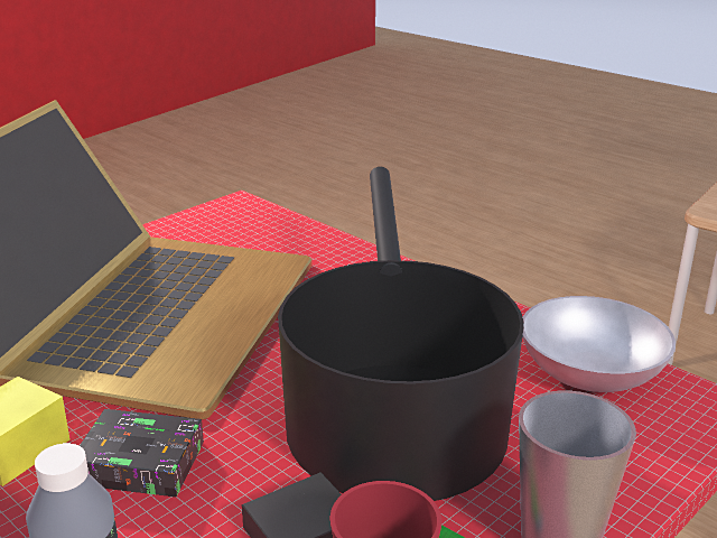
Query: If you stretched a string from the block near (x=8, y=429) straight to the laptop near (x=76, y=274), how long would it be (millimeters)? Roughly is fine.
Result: ~298 mm
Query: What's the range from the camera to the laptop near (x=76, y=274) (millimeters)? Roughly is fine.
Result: 969 mm from the camera.
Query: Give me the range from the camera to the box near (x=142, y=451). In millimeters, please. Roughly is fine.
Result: 709 mm, roughly.
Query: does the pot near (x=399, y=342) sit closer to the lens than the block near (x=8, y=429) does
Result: no
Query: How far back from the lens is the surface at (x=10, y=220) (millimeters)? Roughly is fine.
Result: That's 917 mm.
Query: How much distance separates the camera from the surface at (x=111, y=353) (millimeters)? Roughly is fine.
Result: Roughly 862 mm from the viewpoint.
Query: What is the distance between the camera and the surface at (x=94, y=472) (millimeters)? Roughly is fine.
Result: Around 699 mm.
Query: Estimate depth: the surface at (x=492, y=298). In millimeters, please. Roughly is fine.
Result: About 778 mm.
